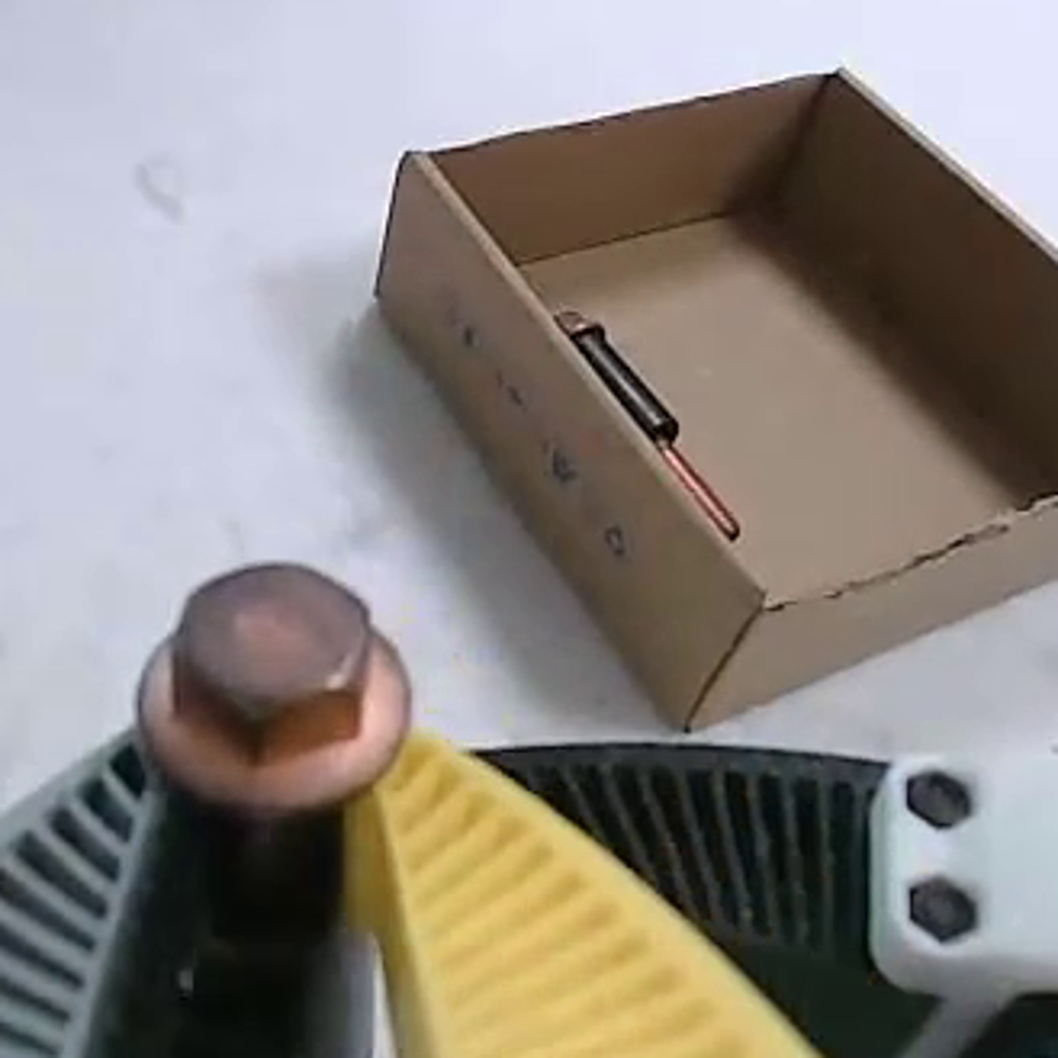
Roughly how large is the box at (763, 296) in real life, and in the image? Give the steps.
Physical span ≈ 19.4 cm
Endpoints: (635, 111), (979, 608)
Span in pixels = √((979 - 635)² + (608 - 111)²) = 604 px
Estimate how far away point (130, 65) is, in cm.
56.4
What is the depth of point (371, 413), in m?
0.45
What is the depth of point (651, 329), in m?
0.50
